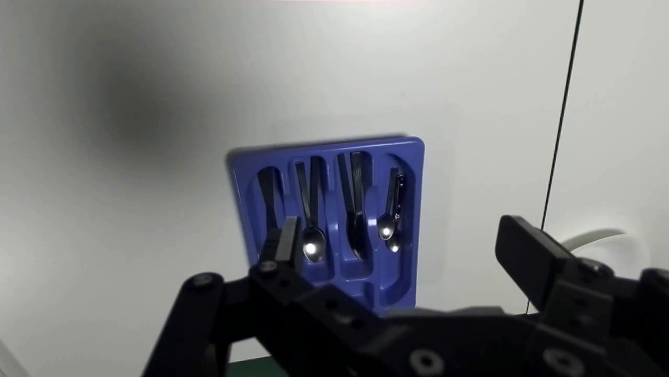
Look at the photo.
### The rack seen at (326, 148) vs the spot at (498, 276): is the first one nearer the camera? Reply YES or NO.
YES.

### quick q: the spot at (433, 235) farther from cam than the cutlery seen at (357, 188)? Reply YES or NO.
YES.

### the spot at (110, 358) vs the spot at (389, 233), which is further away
spot at (110, 358)

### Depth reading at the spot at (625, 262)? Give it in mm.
721

